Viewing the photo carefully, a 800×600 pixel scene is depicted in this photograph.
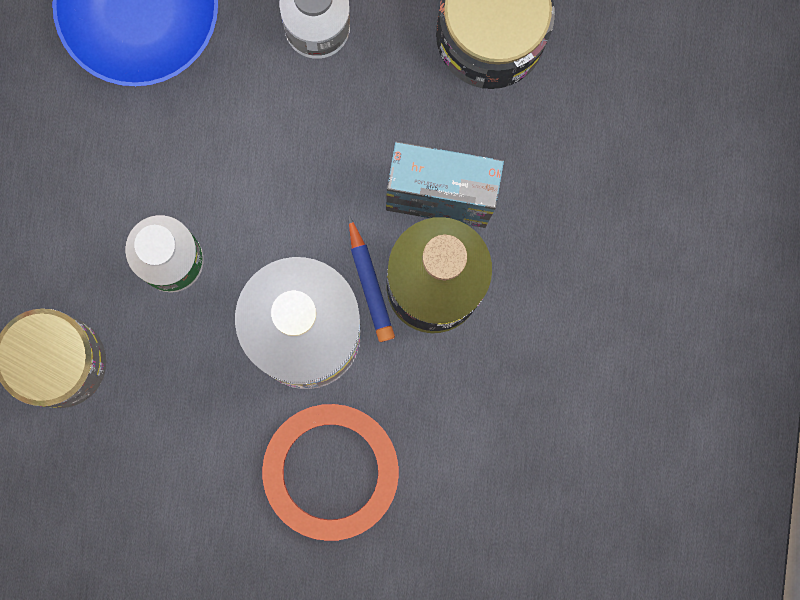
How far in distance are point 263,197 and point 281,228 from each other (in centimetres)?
2.9

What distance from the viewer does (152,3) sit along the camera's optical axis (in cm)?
191.6

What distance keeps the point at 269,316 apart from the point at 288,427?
0.882 ft

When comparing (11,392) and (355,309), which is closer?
(355,309)

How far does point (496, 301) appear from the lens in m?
1.908

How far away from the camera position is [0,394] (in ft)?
6.230

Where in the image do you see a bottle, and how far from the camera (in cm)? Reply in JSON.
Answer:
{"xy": [299, 322], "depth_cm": 159.4}

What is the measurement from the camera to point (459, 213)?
183.3cm

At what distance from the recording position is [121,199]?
6.266ft

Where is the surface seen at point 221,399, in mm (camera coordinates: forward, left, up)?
(1901, 143, -80)

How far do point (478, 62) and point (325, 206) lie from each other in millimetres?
187

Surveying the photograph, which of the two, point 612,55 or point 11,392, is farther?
point 612,55

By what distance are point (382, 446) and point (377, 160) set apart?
0.762 ft

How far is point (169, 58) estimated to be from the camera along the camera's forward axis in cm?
190.5

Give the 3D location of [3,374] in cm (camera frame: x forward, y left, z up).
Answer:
(179.0, 30.0, -5.6)

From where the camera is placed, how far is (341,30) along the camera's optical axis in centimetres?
184.4

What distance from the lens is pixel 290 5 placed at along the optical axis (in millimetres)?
1807
